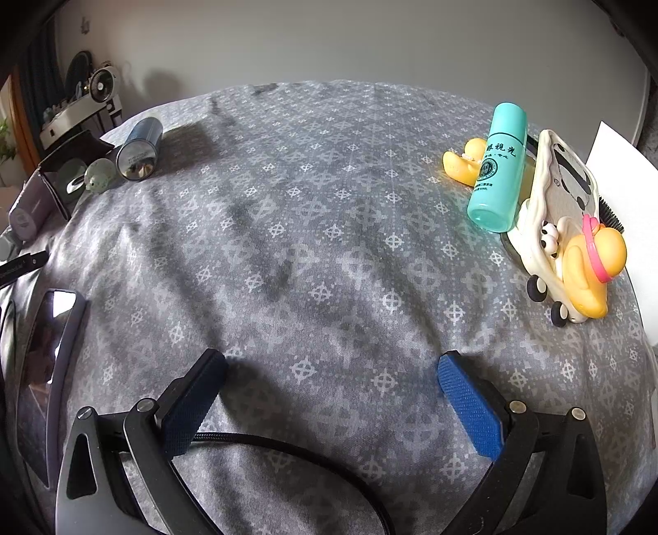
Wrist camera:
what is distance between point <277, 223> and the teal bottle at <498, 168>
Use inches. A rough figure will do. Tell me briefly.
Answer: The actual distance between point <277, 223> and the teal bottle at <498, 168> is close to 7 inches.
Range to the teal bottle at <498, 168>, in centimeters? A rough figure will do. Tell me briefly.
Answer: The range from the camera to the teal bottle at <498, 168> is 16 centimeters.
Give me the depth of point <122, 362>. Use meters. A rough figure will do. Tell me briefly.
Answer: Point <122, 362> sits 0.13 meters from the camera.
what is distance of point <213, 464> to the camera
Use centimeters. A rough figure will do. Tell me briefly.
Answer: Measured from the camera, point <213, 464> is 10 centimeters away.
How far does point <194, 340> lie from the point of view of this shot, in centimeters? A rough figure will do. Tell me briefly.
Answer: The camera sees point <194, 340> at a depth of 14 centimeters.
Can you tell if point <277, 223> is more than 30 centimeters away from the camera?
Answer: nope
